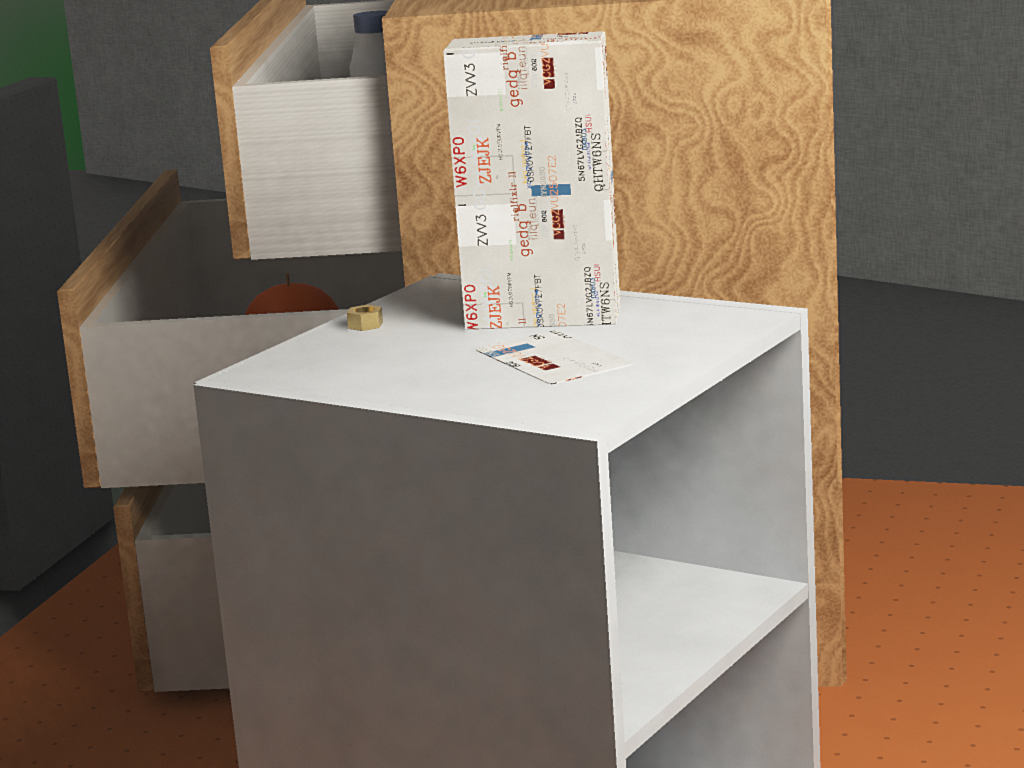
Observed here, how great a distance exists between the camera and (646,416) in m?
1.119

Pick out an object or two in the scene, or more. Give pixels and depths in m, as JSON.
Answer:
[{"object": "card", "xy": [553, 357], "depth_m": 1.215}]

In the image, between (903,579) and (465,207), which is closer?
(465,207)

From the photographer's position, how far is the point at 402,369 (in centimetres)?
121.6

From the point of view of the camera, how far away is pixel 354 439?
45.73 inches

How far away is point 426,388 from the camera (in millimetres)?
1179

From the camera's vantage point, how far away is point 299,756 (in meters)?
1.256

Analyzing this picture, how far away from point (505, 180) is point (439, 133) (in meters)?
0.231

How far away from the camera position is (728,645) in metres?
1.242

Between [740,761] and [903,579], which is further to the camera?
[903,579]

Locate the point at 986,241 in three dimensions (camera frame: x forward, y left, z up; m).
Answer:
(4.942, -1.079, 0.324)

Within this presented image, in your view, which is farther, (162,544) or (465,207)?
(162,544)

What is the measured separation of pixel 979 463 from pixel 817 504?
2493mm

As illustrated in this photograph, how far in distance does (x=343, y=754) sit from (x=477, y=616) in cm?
14.4

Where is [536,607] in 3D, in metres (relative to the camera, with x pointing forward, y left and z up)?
(1.129, -0.013, -0.116)

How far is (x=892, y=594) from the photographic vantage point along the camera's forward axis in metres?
1.735

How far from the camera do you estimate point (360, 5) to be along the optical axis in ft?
6.070

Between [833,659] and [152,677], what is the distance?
50.5 centimetres
